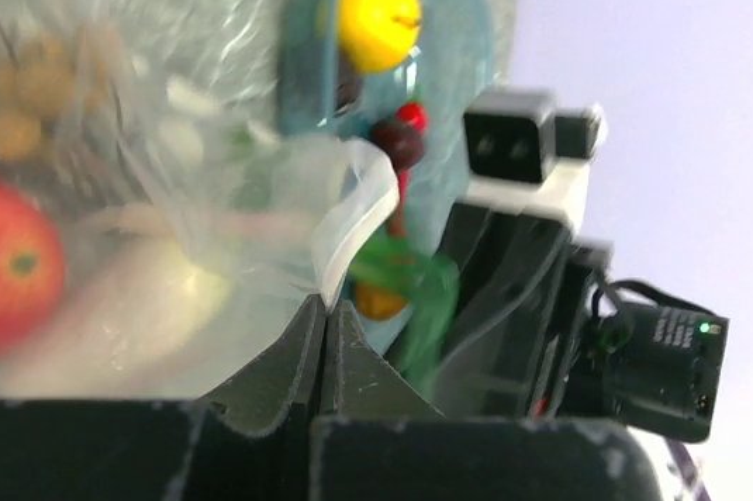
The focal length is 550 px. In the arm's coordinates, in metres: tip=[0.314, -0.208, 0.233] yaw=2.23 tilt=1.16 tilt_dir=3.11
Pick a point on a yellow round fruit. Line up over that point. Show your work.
Yellow round fruit: at (379, 6)
Going straight down, the gripper lands at: (17, 260)
Gap right in the image: about 0.237 m
Gap up in the image: about 0.170 m
Image right, in the arm's axes = (cos(yaw), sin(yaw)) = (cos(2.23), sin(2.23)) = (-0.612, 0.790)
Image up, in the arm's axes = (-sin(yaw), cos(yaw)) = (-0.790, -0.612)
Move = gap right * image right + gap up * image up = 0.237 * (-0.612, 0.790) + 0.170 * (-0.790, -0.612) = (-0.279, 0.083) m
Target = tip + move = (0.314, -0.208) + (-0.279, 0.083) = (0.035, -0.125) m
Length of the move = sqrt((-0.279)^2 + 0.083^2) = 0.291 m
Lined up before the move (within 0.02 m)? 0.291 >= 0.02, so no
